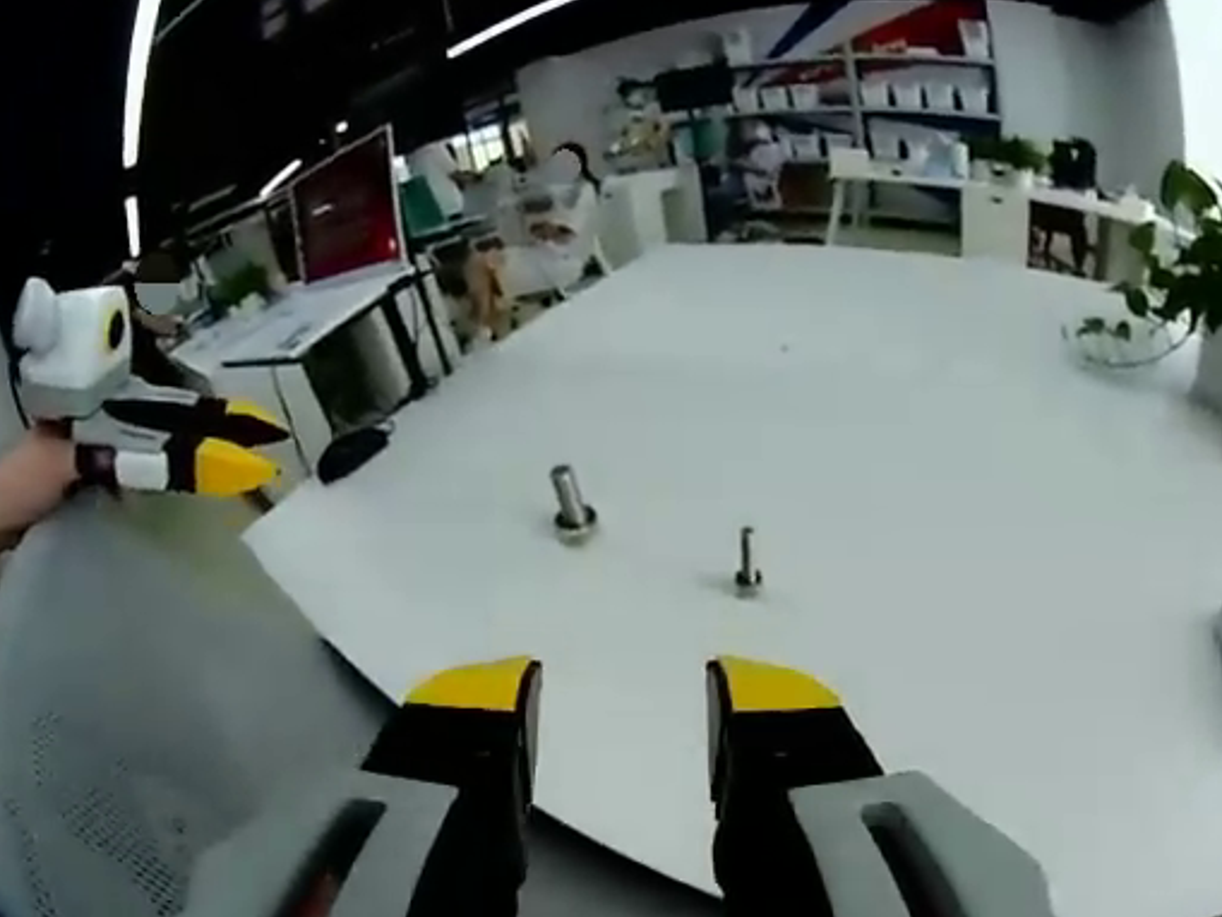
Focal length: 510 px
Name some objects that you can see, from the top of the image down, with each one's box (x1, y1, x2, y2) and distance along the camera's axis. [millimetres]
- red monitor screen: [293, 127, 401, 283], 745 mm
- white desk: [600, 163, 708, 266], 3476 mm
- white desk: [170, 262, 459, 490], 645 mm
- green potted plant: [211, 262, 271, 310], 3038 mm
- black computer mouse: [317, 422, 391, 483], 619 mm
- metal bolt: [550, 466, 595, 543], 413 mm
- metal bolt: [735, 526, 763, 598], 335 mm

